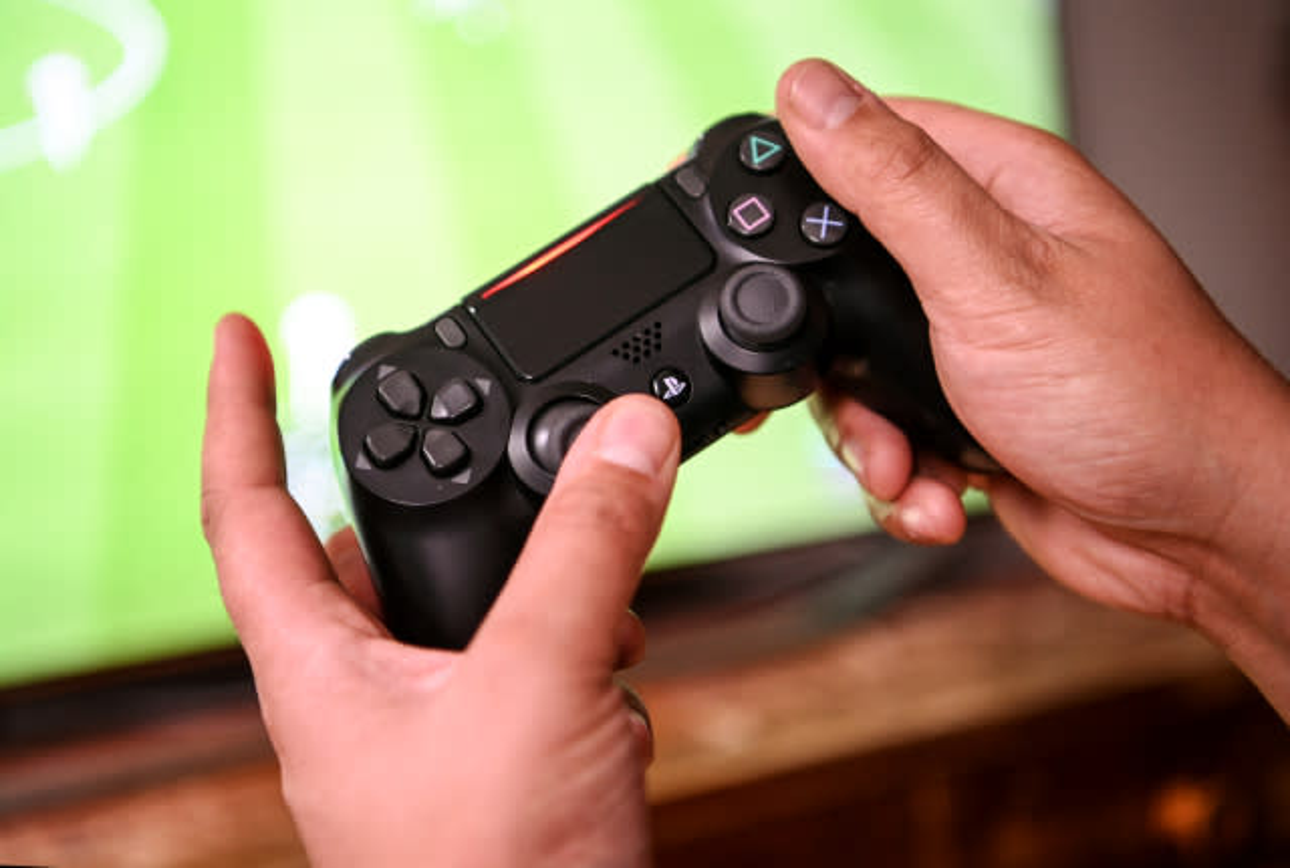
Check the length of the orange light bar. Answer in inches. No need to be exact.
2
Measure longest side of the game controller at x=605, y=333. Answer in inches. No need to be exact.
6
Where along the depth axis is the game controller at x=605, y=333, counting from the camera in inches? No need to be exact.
12
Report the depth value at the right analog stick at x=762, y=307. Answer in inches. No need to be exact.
12
